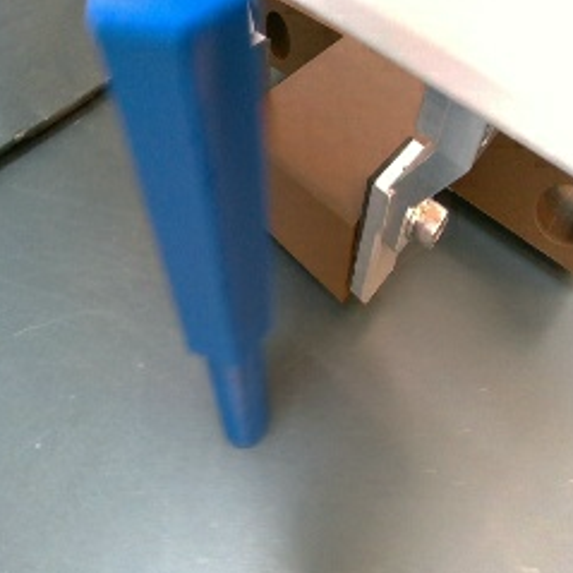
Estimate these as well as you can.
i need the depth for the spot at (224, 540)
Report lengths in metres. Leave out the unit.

0.107

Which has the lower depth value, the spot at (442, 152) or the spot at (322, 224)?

spot at (442, 152)

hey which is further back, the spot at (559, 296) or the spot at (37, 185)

spot at (37, 185)

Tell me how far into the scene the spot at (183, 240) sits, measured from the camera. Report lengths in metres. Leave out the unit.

0.061

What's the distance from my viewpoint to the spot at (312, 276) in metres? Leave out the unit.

0.153

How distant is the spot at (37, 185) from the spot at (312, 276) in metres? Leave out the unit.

0.142

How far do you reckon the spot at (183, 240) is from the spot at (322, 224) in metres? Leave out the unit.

0.084

